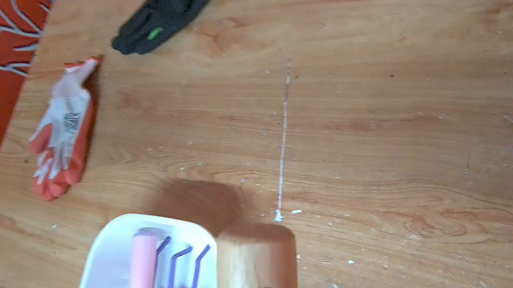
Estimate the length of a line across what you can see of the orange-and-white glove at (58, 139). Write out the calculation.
Real size ≈ 21.3 cm
Edge pixels: (47, 200), (73, 63)
Size in pixels = √((73 - 47)² + (200 - 63)²) = 139 px
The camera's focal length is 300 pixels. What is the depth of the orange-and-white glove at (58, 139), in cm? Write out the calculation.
Depth = focal length · real size / size in pixels = 300 · 21.3 / 139 = 46.0 cm
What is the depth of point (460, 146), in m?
0.26
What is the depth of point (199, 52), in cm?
41.0
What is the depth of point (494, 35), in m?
0.27
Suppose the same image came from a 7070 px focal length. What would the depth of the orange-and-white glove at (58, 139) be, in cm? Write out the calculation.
Depth = focal length · real size / size in pixels = 7070 · 21.3 / 139 = 1083.4 cm
